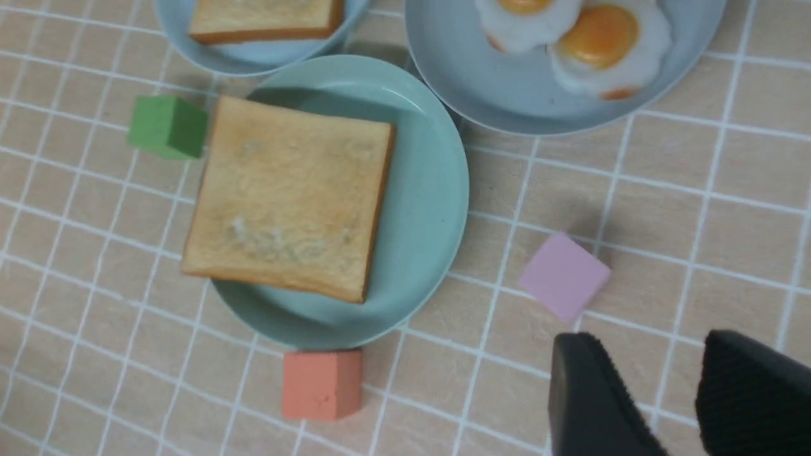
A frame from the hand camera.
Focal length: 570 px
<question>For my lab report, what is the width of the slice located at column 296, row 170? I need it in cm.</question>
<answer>11.5</answer>
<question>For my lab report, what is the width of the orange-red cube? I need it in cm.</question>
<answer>4.6</answer>
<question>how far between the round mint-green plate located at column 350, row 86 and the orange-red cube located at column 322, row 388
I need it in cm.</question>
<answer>19.8</answer>
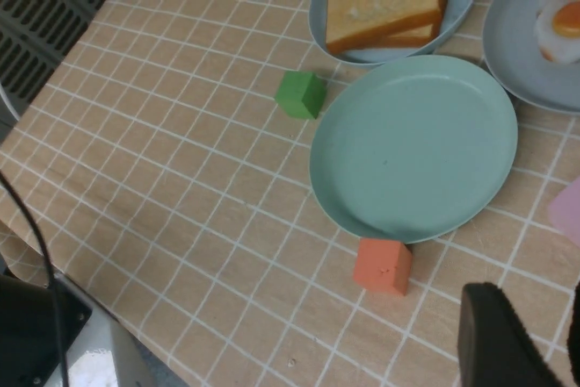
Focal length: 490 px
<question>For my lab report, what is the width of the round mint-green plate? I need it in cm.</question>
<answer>18.6</answer>
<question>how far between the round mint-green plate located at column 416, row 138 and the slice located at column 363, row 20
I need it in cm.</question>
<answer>13.5</answer>
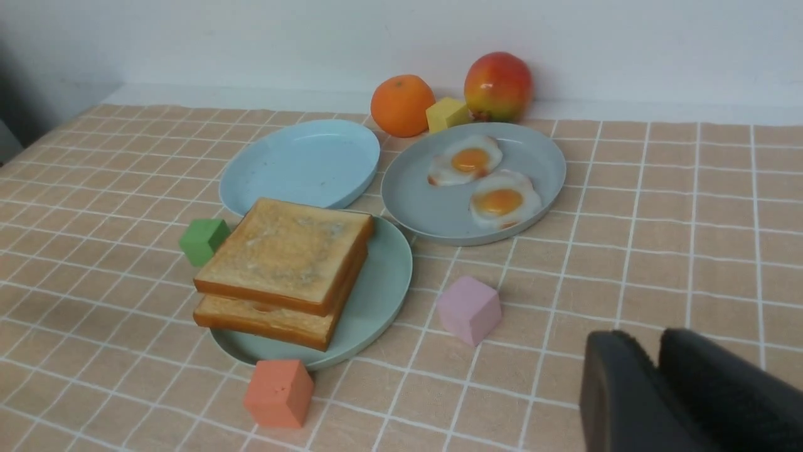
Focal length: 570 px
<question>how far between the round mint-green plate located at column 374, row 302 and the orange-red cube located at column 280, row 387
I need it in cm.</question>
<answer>11.7</answer>
